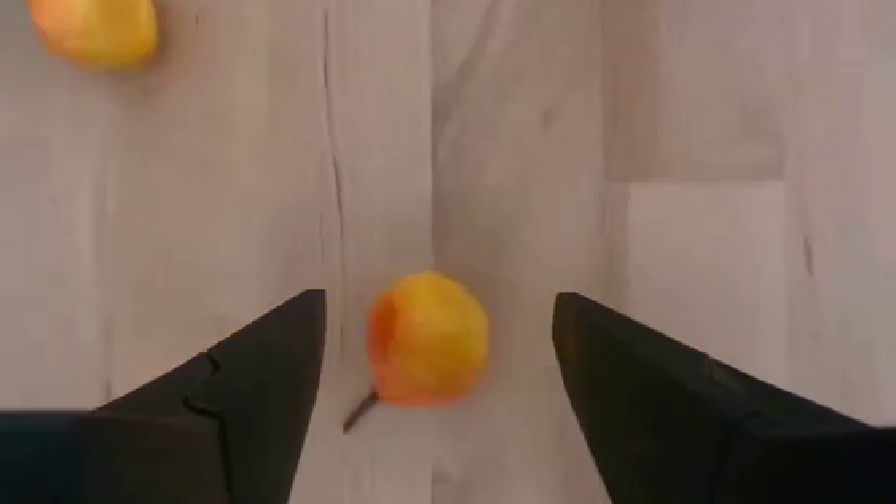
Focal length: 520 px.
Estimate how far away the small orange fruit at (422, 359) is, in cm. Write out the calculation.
Actual span: about 2.8 cm
Endpoints: (365, 346), (484, 373)
Apparent span = sqrt((484 - 365)^2 + (373 - 346)^2) = 122 px
Depth = focal length * actual span / apparent span = 520 * 2.8 / 122 = 11.9 cm
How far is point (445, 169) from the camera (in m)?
0.138
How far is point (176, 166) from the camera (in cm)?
14.4
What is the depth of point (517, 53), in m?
0.137
